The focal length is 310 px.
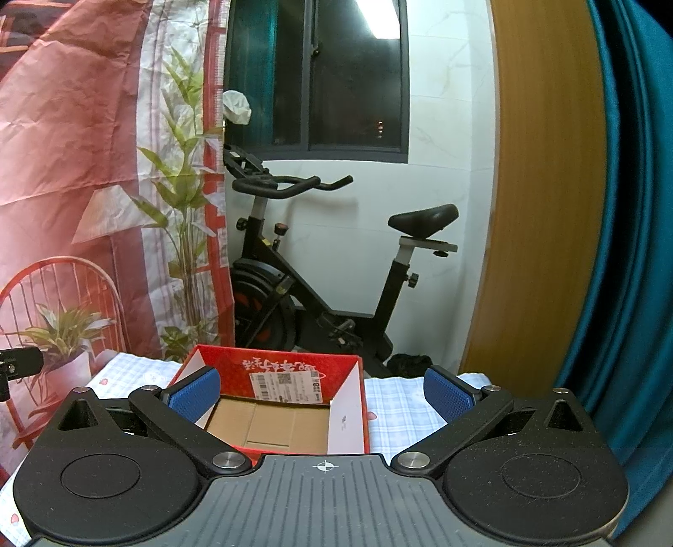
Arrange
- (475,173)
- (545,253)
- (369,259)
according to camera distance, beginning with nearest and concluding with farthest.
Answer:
(545,253) < (475,173) < (369,259)

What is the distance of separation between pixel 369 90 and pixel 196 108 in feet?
2.721

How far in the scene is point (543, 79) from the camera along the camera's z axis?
45.1cm

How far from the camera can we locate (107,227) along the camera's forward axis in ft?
2.098

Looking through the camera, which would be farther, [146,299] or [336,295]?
[336,295]

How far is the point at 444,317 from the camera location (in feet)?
4.493

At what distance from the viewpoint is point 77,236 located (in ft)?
1.819

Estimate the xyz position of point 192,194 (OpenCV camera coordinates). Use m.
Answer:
(-0.422, -0.319, 0.918)

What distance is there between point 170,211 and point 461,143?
1.112 m

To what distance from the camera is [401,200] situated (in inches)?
49.84

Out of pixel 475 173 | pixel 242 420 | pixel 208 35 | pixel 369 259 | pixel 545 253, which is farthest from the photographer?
pixel 369 259

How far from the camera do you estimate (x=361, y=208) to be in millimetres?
1329

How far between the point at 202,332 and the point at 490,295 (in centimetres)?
93.9

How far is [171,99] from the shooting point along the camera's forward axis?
0.721 meters

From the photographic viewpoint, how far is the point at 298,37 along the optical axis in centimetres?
124.7

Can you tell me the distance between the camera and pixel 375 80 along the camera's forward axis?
47.72 inches

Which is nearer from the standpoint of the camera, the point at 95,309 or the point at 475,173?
the point at 95,309

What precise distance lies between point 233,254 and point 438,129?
1011mm

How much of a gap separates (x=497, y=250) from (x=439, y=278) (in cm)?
67.9

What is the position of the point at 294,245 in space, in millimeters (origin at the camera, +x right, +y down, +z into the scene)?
(-137, -224, 1474)

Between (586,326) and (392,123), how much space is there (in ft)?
3.779

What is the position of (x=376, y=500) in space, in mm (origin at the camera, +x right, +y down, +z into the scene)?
(9, 36, 46)
